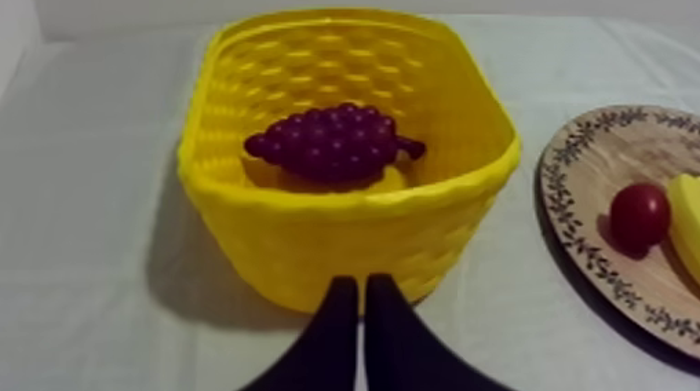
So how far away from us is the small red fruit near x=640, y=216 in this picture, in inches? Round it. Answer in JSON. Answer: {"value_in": 14}
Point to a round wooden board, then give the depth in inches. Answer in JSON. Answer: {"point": [600, 259], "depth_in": 14}
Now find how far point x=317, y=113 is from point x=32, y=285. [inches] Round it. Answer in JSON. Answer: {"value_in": 10}
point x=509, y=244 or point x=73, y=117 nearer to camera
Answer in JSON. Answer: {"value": "point x=509, y=244"}
